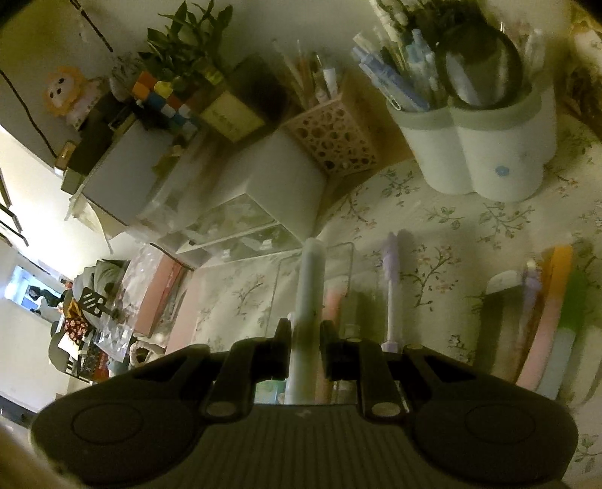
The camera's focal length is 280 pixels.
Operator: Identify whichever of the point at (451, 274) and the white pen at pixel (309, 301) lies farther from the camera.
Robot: the point at (451, 274)
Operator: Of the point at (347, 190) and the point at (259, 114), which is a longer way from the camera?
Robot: the point at (347, 190)
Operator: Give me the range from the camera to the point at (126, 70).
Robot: roughly 8.7 in
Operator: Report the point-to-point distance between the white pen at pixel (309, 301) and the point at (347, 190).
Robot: roughly 7.5 in
